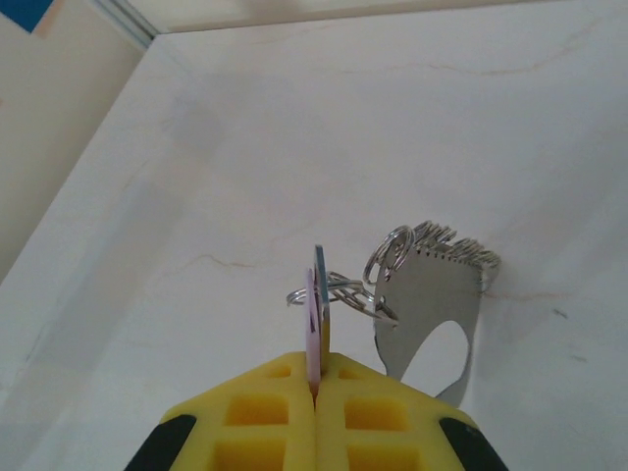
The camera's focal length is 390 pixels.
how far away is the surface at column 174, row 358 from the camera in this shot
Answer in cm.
34.7 cm.
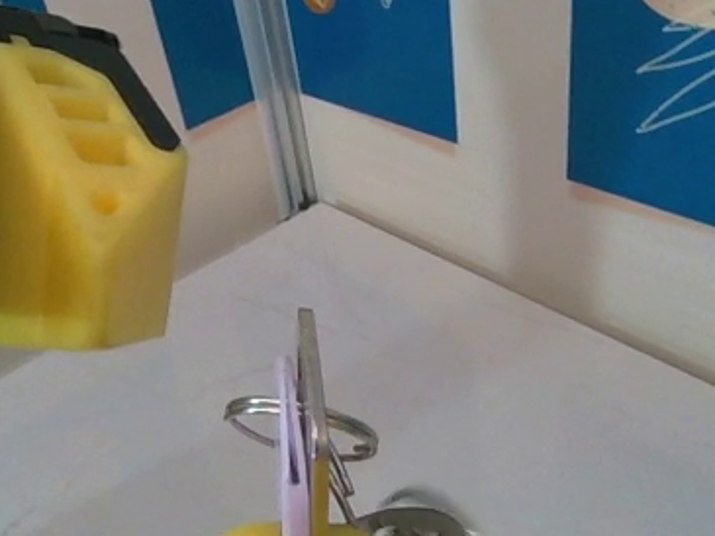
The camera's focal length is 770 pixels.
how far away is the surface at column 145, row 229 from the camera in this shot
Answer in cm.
10.7 cm.
